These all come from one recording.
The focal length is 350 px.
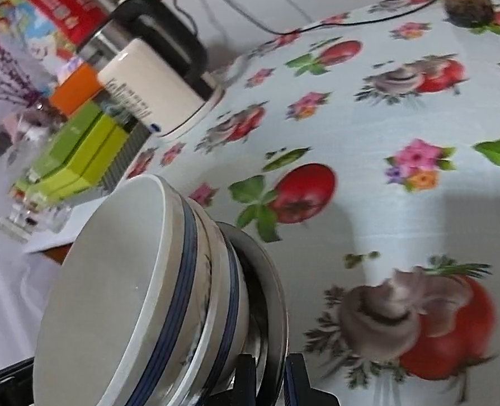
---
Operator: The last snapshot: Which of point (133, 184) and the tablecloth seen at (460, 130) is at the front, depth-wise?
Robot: point (133, 184)
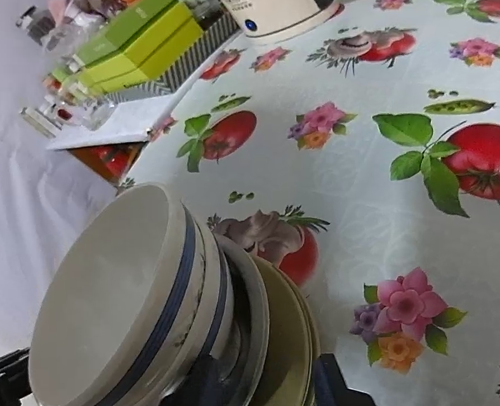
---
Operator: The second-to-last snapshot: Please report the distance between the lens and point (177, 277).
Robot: Somewhere near 9.9 centimeters.
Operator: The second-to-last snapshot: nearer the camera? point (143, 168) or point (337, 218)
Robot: That's point (337, 218).
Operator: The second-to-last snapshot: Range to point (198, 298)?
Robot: Point (198, 298) sits about 10.4 centimeters away.
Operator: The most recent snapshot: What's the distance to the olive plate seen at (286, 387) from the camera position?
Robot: About 14.6 centimeters from the camera.
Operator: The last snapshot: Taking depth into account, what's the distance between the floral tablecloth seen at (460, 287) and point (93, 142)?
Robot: Around 69.4 centimeters, point to point.
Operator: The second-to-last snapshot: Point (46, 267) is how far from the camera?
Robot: It's roughly 111.0 centimeters from the lens.
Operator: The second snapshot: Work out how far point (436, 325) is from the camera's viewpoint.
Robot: 14.7 centimeters or so.
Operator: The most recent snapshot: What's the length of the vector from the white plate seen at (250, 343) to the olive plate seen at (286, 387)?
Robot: approx 3.8 centimeters
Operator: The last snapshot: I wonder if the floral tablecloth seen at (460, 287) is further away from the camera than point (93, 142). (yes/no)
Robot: no
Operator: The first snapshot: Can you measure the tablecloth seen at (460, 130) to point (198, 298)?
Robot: roughly 24.5 centimeters
